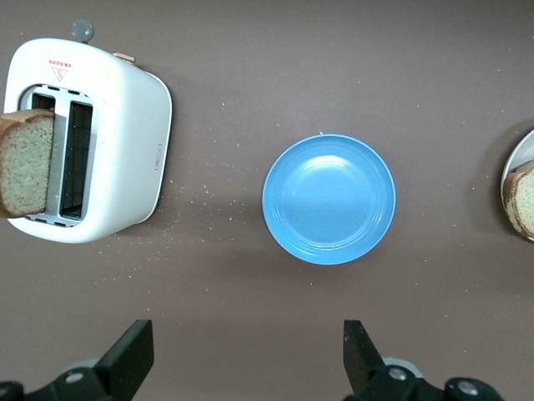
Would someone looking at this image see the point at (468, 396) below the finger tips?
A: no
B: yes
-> B: yes
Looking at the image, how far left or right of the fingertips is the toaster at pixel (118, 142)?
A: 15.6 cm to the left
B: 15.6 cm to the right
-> A: 15.6 cm to the left
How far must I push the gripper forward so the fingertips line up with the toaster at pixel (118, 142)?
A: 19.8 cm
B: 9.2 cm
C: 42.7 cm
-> A: 19.8 cm
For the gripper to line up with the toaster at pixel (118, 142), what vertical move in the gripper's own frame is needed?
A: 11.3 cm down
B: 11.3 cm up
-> B: 11.3 cm up
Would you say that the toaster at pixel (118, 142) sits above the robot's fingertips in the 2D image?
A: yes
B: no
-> A: yes
